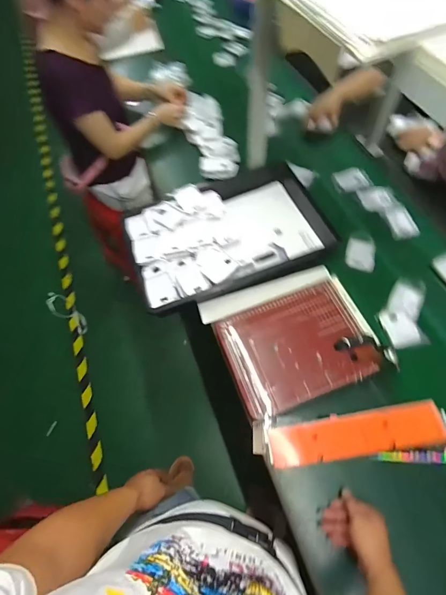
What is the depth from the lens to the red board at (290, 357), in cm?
76.1
